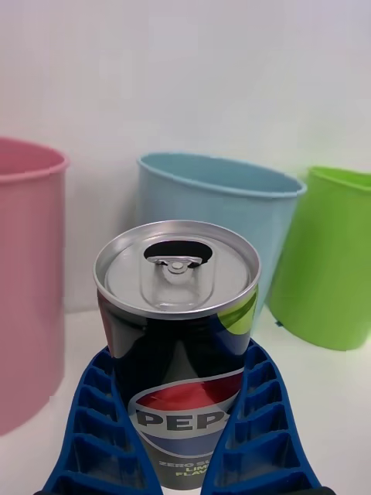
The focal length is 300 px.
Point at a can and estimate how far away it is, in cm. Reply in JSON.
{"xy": [177, 319], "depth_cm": 8.8}
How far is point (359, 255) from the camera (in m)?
0.36
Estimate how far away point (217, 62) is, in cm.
33.9
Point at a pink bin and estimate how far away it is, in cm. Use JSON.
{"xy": [31, 186], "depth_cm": 18.9}
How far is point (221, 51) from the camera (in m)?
0.34
